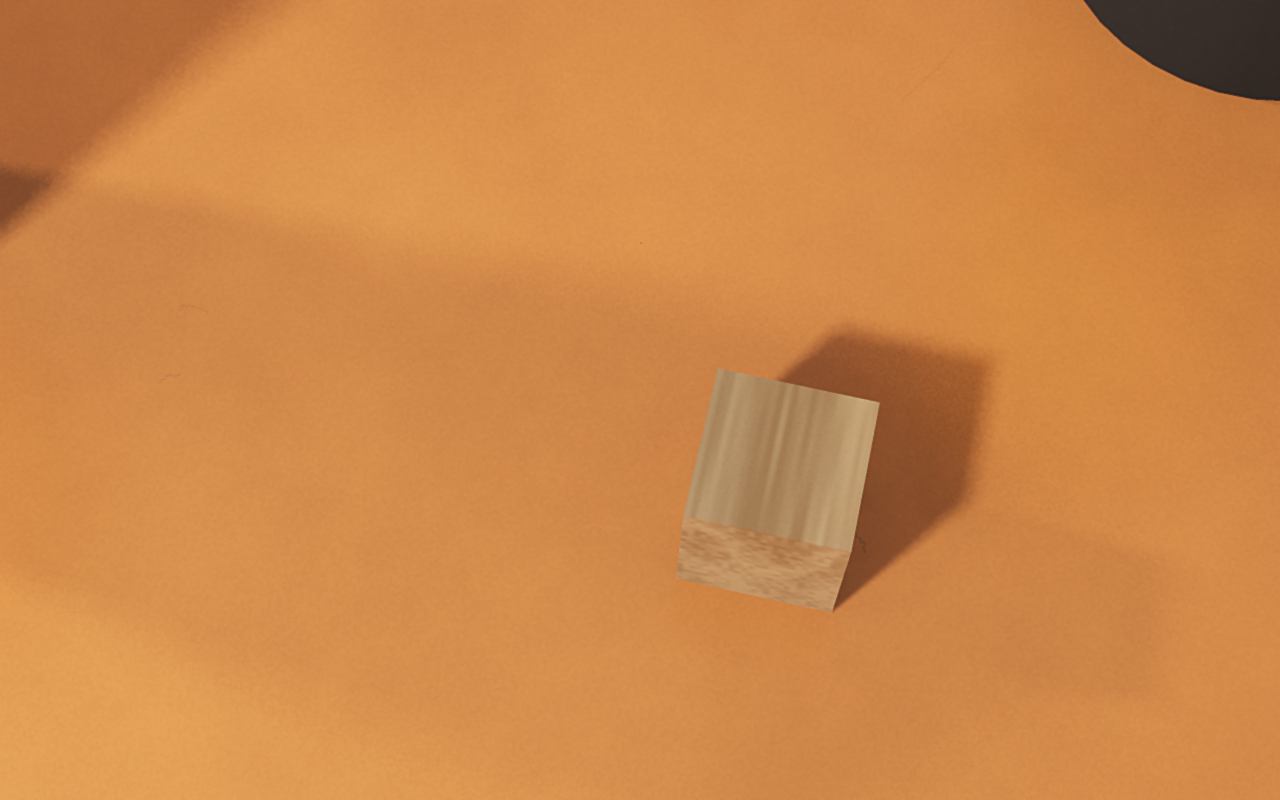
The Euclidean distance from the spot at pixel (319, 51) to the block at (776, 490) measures 0.130 m.
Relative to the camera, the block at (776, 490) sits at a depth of 0.301 m.
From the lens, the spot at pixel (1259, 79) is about 0.363 m away.
